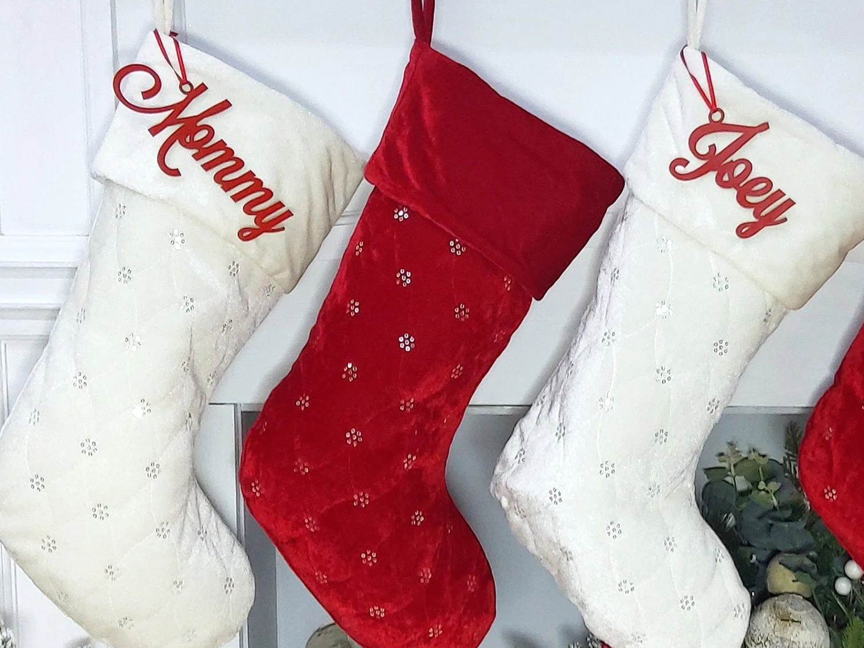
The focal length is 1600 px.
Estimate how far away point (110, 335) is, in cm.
111.4
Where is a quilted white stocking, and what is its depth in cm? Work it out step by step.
Location: (681, 367)
Endpoints: (599, 633), (757, 95)
Size in the image = √((757 - 599)² + (633 - 95)²) = 561 px
Physical size ≈ 39.6 cm
Depth = focal length × physical size / size in the image = 1600 × 39.6 / 561 = 112.9 cm
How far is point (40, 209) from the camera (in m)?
1.18
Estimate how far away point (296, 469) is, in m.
1.15
